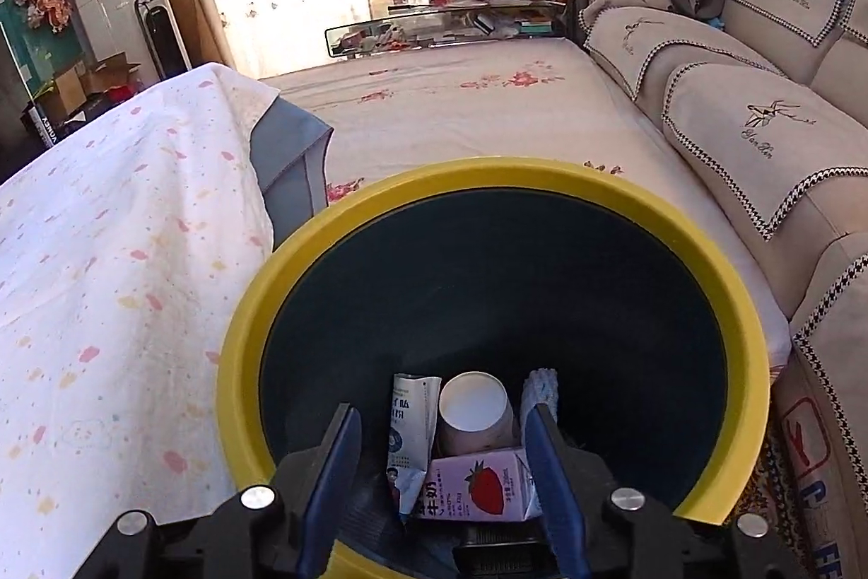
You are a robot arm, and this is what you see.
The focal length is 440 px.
Hey, how wide's the white wrapper in centimetres? Round it. Leave out the unit.
Answer:
3
checking depth order, the paper cup or the pink strawberry milk carton nearer the camera?
Answer:
pink strawberry milk carton
How far does the camera sit from the yellow-rimmed bin in centimetres? Round it. Leave out the unit.
Answer:
24
Camera-to-white wrapper range in centimetres? Round it. Leave out the unit.
Answer:
31
